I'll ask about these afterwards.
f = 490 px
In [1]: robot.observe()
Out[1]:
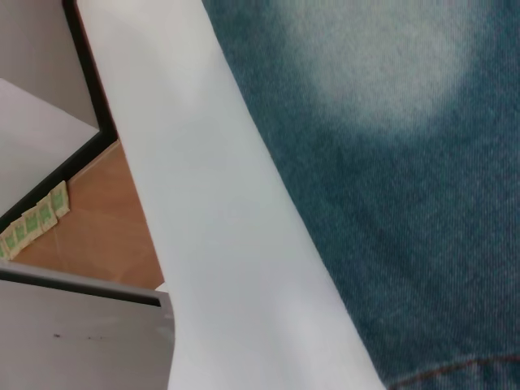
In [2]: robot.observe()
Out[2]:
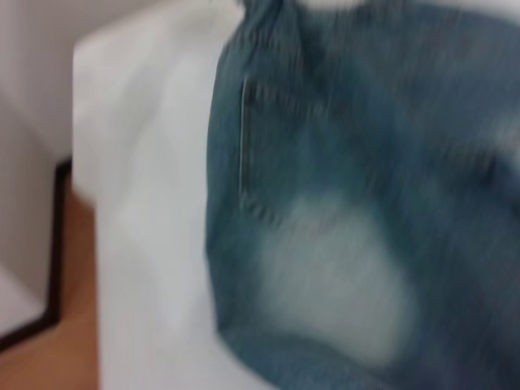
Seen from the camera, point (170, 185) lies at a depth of 50 cm.
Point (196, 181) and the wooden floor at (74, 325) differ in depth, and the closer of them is point (196, 181).
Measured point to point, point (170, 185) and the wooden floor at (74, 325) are 109 cm apart.
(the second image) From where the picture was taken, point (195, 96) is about 61 cm away.
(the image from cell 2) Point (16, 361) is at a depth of 138 cm.
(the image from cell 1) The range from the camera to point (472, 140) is 22 cm.
